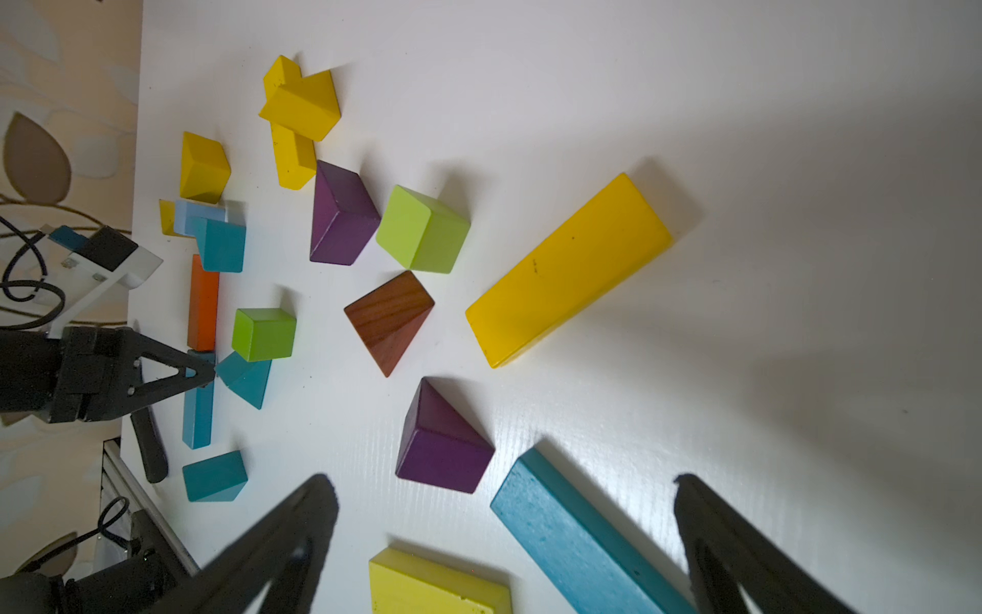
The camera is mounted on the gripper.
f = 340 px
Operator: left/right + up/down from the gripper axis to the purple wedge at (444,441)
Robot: Left by 1.1 in, then down by 1.6 in.
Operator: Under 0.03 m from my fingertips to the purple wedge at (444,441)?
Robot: No.
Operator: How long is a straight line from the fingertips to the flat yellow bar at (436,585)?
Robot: 4.7 in.
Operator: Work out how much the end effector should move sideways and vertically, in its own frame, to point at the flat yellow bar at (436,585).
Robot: Left by 1.3 in, then down by 4.3 in.
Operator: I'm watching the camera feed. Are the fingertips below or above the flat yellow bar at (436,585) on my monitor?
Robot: Above.
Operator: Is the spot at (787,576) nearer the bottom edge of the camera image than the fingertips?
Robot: Yes.
